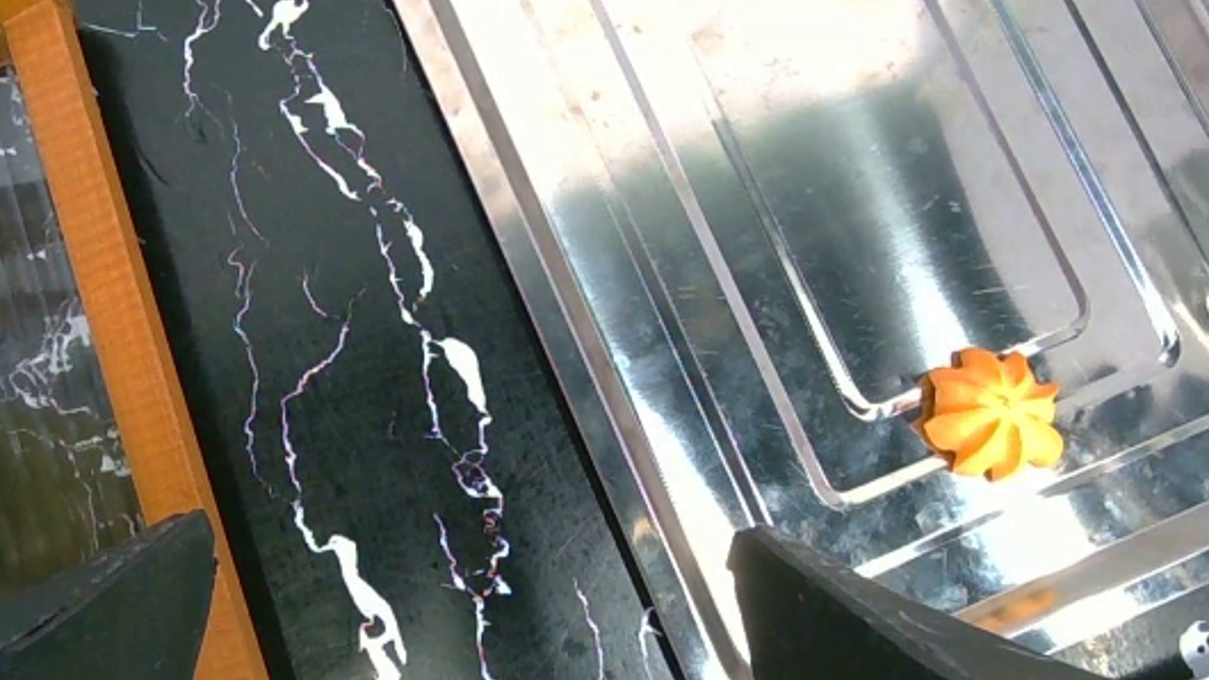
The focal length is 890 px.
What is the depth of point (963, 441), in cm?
27.9
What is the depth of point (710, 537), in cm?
28.3
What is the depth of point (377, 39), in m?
0.30
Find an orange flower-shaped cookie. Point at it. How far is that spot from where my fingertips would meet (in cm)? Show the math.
Where the fingertips would meet: at (477, 546), depth ~ 14.9 cm
Orange flower-shaped cookie: at (991, 416), depth ~ 27.5 cm
Ahead = object depth - fingertip depth = 27.5 - 14.9 = 12.6 cm
Right of the fingertips ~ 15.8 cm
Down from the fingertips ~ -2.4 cm
Total distance = sqrt(ahead**2 + right**2 + down**2) = sqrt(12.6**2 + 15.8**2 + (-2.4)**2) = 20.4 cm
